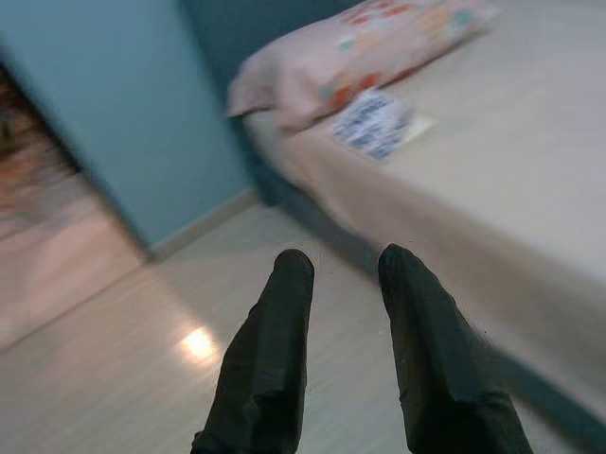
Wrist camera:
depth at the spot at pixel column 498, row 233: 22.1 inches
the spot at pixel column 543, row 30 distance to camera: 37.7 inches
the spot at pixel column 341, row 106 distance to camera: 36.3 inches
more remote of the spot at pixel column 476, row 244 and the spot at pixel column 407, row 255: the spot at pixel column 476, row 244
depth reading for the spot at pixel column 276, row 65: 36.0 inches
depth reading for the spot at pixel column 343, row 15: 37.5 inches
